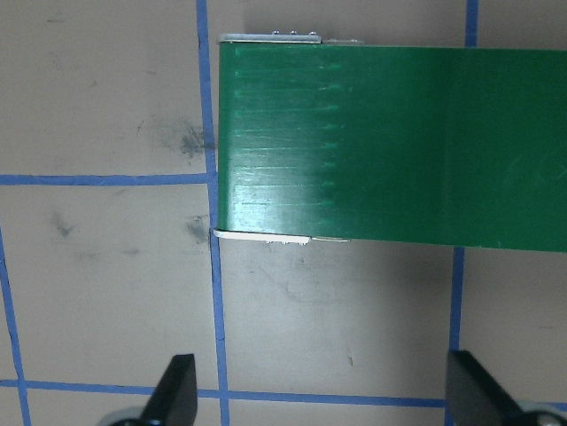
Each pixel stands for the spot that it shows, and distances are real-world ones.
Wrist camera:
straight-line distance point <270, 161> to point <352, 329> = 20 cm.
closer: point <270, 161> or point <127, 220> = Point <270, 161>.
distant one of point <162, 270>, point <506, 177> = Point <162, 270>.
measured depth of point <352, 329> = 42 cm.
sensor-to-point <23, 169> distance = 43 cm.
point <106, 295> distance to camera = 44 cm.
